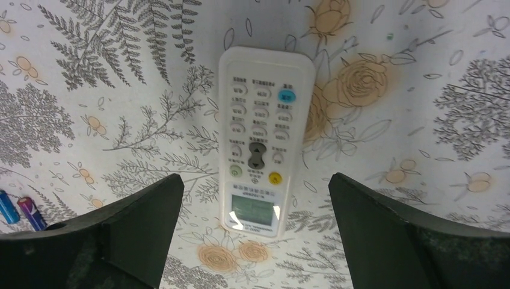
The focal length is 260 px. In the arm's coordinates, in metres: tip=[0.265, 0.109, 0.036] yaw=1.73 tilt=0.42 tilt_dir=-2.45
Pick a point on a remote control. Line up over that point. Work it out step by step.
Remote control: at (266, 76)
Going straight down, the gripper lands at: (259, 169)
Offset right in the picture ≈ 0.004 m
Offset up in the picture ≈ 0.056 m
Picture right, in the arm's axes = (cos(yaw), sin(yaw)) = (cos(1.73), sin(1.73)) = (-0.159, 0.987)
Picture up, in the arm's axes = (-sin(yaw), cos(yaw)) = (-0.987, -0.159)
Move = offset right × picture right + offset up × picture up = 0.004 × (-0.159, 0.987) + 0.056 × (-0.987, -0.159) = (-0.056, -0.005) m
New position = tip + move = (0.265, 0.109) + (-0.056, -0.005) = (0.209, 0.104) m
Distance to move = √((-0.056)² + (-0.005)²) = 0.056 m
Lined up before the move (within 0.02 m)? 0.056 ≥ 0.02, so no
